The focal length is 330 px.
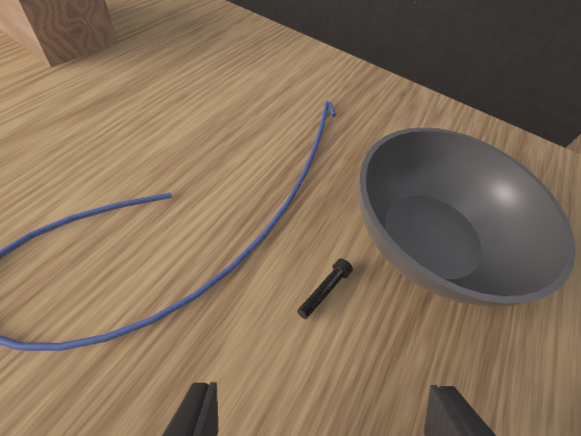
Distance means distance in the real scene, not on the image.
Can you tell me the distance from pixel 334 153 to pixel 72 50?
20.1 cm

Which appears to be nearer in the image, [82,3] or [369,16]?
[82,3]

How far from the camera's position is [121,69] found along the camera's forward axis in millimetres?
237

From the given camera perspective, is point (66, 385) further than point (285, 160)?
No

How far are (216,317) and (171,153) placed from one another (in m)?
0.10

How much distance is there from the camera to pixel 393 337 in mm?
150

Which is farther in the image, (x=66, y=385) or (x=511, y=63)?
(x=511, y=63)

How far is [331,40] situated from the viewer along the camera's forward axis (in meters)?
0.60

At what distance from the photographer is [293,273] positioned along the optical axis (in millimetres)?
162

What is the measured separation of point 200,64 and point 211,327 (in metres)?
0.20

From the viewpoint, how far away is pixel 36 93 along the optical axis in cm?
21.1

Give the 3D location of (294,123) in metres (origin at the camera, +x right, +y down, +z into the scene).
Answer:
(0.003, -0.066, 0.229)

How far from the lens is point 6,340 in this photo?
0.413 feet

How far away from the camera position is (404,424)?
0.13 meters

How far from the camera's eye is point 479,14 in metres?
0.46

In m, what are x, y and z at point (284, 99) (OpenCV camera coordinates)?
(-0.005, -0.088, 0.243)

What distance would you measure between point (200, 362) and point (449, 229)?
148 millimetres
